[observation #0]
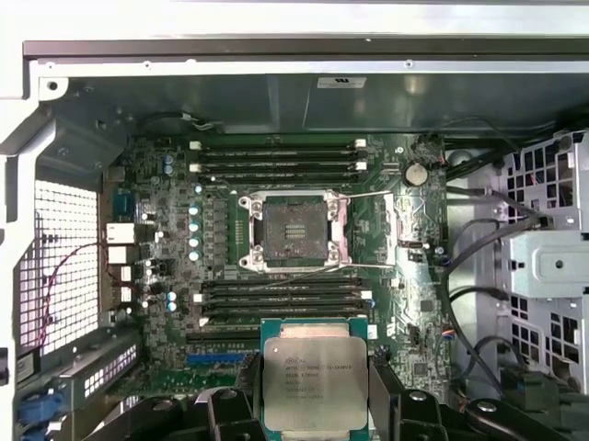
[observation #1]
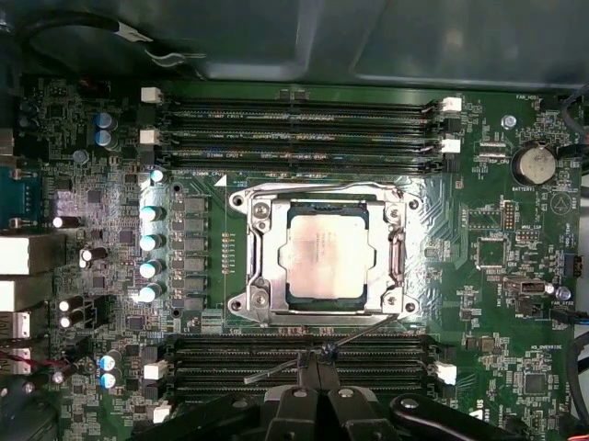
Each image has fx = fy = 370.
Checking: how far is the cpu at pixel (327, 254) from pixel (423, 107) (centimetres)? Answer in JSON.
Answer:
{"answer_cm": 9.4}
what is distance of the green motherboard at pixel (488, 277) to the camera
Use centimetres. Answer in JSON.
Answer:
{"answer_cm": 20.3}
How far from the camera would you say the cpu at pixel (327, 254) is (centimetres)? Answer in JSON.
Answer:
{"answer_cm": 19.0}
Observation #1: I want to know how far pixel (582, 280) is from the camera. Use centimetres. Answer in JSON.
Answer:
{"answer_cm": 21.7}
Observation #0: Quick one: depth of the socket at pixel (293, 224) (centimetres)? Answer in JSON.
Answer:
{"answer_cm": 33.7}
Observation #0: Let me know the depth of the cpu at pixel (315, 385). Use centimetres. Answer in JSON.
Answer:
{"answer_cm": 15.0}
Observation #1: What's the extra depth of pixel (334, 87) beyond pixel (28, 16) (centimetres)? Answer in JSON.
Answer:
{"answer_cm": 6.2}
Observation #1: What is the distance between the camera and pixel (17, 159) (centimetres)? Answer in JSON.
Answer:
{"answer_cm": 18.8}
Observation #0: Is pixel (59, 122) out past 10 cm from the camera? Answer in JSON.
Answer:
{"answer": true}
